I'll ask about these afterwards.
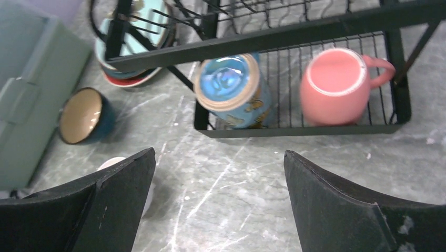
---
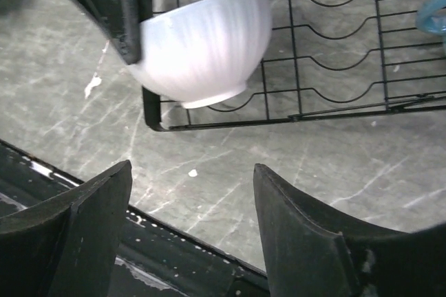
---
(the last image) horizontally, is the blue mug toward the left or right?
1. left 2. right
2. right
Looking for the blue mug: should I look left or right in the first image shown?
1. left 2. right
1. left
